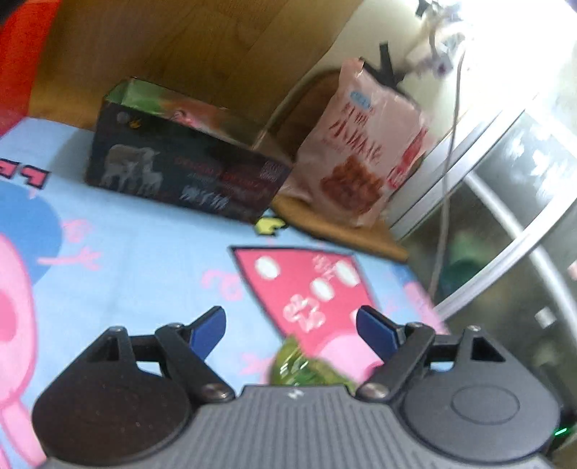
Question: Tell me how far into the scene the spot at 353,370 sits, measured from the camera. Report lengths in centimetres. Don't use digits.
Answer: Twenty-four centimetres

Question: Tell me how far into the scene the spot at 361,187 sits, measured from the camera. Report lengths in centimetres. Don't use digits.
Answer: Forty-one centimetres

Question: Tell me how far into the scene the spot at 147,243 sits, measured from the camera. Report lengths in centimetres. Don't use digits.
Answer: Twenty centimetres

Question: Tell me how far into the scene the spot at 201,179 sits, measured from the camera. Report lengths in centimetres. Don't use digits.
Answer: Twenty-four centimetres

